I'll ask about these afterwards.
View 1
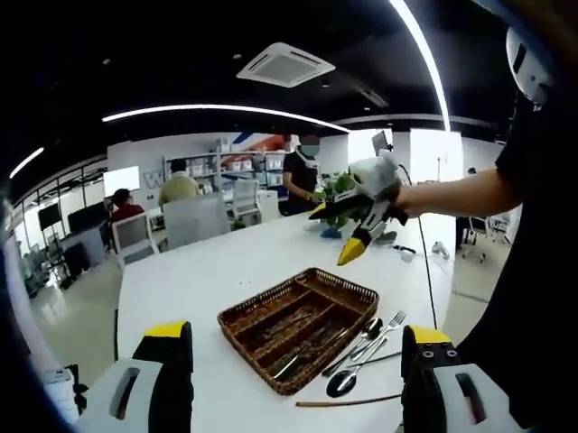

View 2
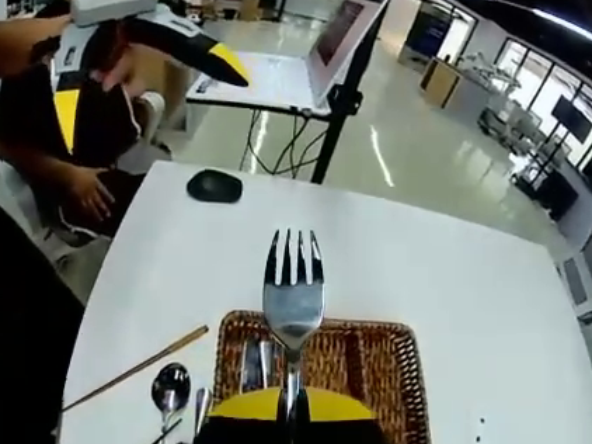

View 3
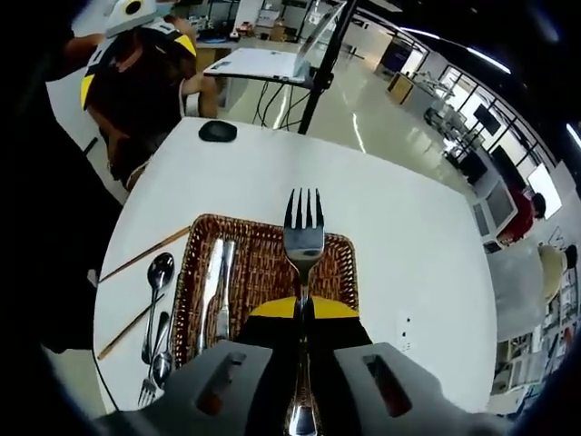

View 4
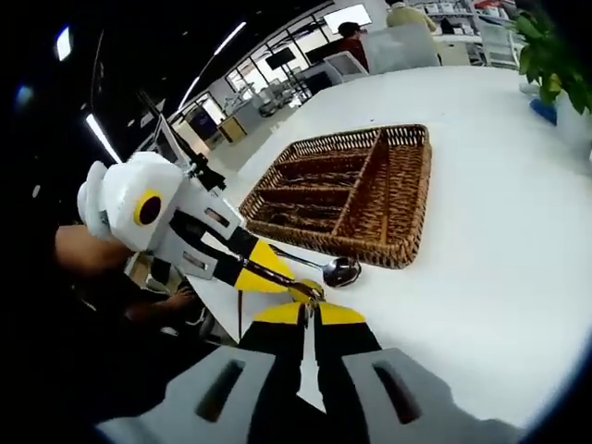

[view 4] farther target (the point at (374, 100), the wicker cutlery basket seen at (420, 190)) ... The point at (374, 100).
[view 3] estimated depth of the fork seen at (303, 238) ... 132 millimetres.
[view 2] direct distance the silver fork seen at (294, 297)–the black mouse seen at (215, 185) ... 408 millimetres.
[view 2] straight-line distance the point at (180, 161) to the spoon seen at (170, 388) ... 1733 millimetres.
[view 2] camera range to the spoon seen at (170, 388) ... 281 millimetres.
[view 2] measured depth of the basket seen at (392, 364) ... 370 millimetres.
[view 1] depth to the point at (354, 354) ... 338 millimetres.
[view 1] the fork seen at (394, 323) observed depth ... 411 millimetres.
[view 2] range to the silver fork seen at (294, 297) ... 138 millimetres.
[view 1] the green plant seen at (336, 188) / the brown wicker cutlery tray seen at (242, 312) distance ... 722 millimetres.
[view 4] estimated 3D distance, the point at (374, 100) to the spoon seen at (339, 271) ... 653 millimetres.
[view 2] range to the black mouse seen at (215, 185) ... 508 millimetres.
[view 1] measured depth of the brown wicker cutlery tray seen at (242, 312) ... 453 millimetres.
